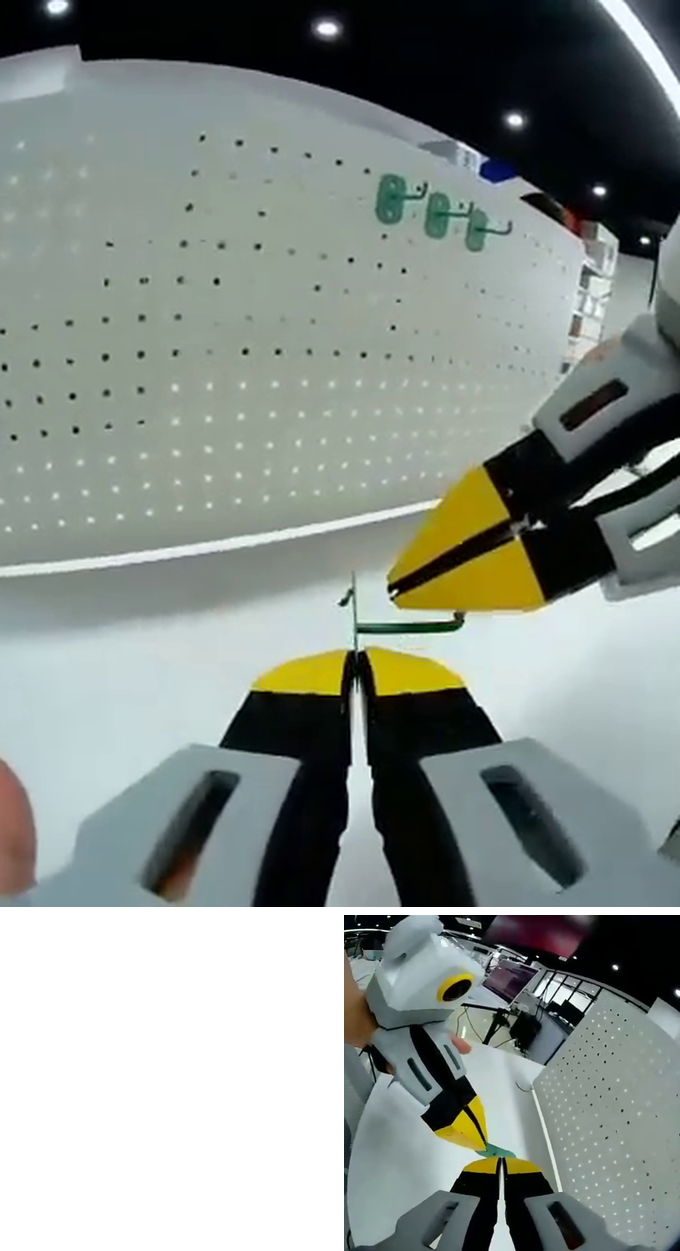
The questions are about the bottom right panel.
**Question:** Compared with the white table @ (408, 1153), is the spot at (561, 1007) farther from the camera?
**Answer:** yes

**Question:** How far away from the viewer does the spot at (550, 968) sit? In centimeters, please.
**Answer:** I'd say 472.9 cm.

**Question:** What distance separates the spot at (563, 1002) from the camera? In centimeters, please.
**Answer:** The spot at (563, 1002) sits about 231.2 cm away.

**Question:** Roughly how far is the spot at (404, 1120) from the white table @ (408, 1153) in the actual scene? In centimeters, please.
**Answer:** Looks like 6.4 cm.

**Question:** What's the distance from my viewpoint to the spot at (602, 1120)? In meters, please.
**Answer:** I'd estimate 0.238 m.

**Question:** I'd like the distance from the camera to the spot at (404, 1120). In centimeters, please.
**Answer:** I'd estimate 21.1 cm.

